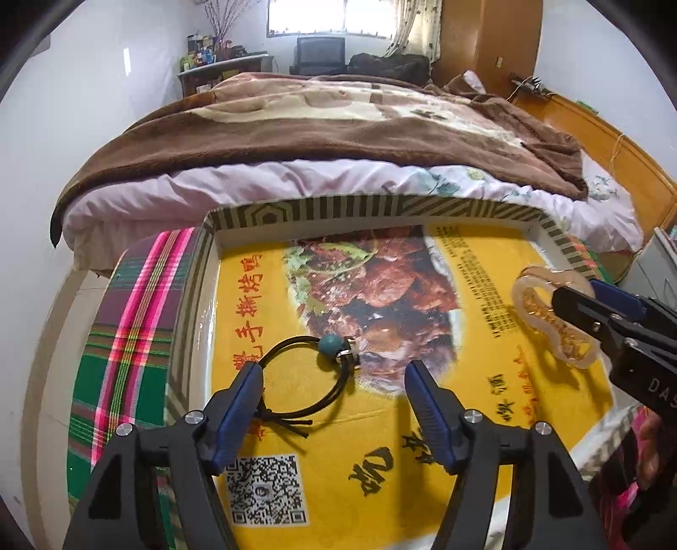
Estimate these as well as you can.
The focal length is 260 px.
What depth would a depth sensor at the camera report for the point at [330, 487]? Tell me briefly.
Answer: Estimated at 9.9 centimeters.
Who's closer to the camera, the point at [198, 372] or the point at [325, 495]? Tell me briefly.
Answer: Should be the point at [325, 495].
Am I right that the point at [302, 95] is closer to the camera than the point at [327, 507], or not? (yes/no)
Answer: No.
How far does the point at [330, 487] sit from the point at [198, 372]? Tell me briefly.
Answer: Close to 9.1 centimeters.
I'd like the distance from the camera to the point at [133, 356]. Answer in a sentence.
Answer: The camera is 13.4 centimeters from the point at [133, 356].
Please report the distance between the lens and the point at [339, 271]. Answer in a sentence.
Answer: It's 17.8 centimeters away.
